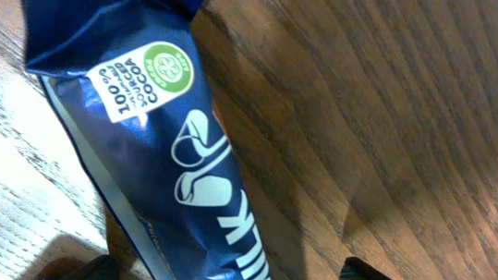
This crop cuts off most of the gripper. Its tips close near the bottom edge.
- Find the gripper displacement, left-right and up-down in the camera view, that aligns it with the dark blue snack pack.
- 1.8 cm left, 6.6 cm up
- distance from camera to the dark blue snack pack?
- 4.9 cm
